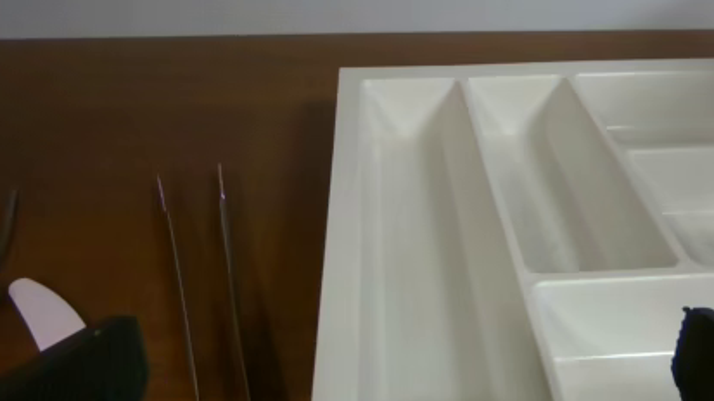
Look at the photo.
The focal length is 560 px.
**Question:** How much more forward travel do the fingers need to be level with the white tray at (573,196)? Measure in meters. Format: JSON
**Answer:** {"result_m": 0.248}

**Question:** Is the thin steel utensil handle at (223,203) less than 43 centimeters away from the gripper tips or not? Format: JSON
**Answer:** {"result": true}

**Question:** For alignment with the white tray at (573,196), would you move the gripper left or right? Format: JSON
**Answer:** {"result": "right"}

